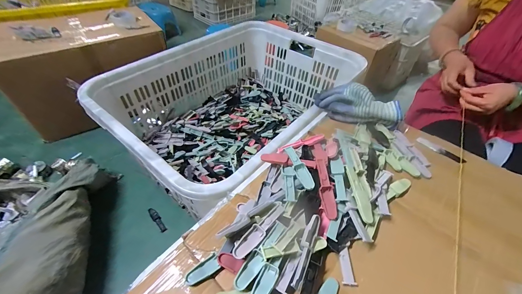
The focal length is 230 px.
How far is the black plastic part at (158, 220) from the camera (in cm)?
79.8
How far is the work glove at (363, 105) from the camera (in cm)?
56.6
